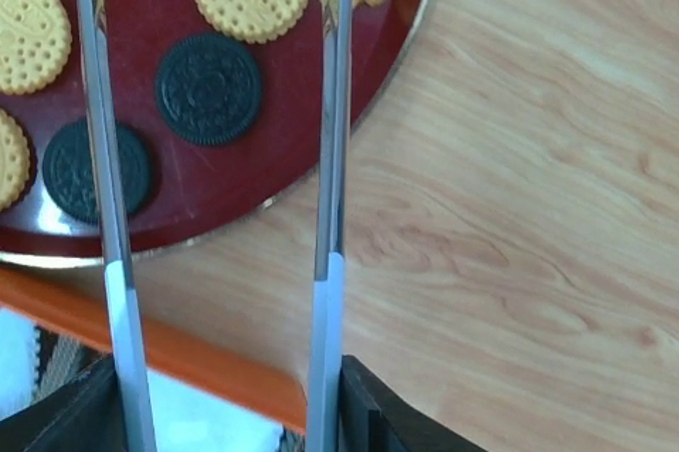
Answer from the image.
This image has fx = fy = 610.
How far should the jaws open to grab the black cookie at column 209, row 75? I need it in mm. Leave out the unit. 45
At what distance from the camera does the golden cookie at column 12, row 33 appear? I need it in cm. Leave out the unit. 24.9
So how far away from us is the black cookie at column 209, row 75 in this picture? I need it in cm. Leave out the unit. 25.4
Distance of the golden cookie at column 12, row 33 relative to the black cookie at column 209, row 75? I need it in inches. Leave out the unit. 3.2
